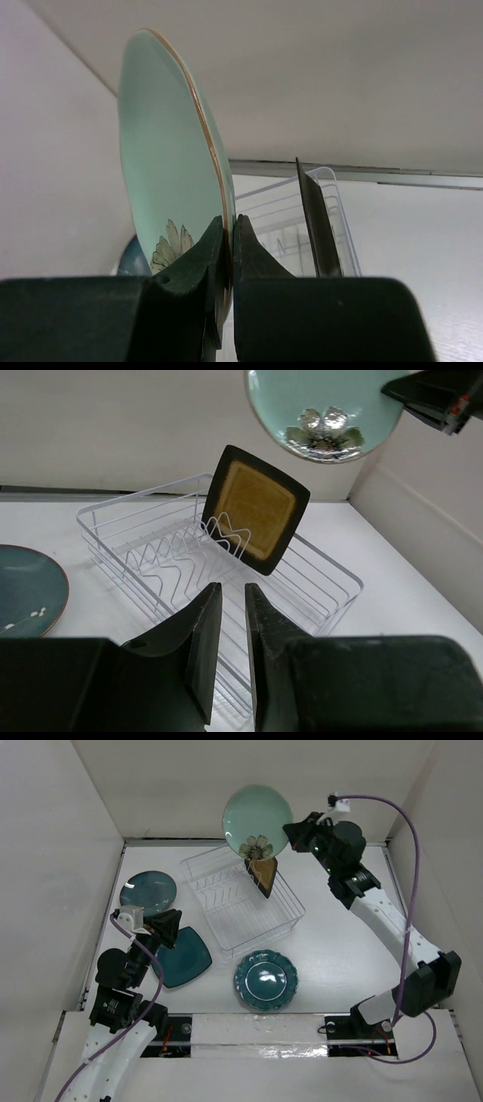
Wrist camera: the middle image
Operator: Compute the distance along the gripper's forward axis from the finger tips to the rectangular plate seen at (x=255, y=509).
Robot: 33.0 cm
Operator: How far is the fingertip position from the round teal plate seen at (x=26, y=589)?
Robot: 42.6 cm
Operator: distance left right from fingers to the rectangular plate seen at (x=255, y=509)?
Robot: 2.9 cm to the right
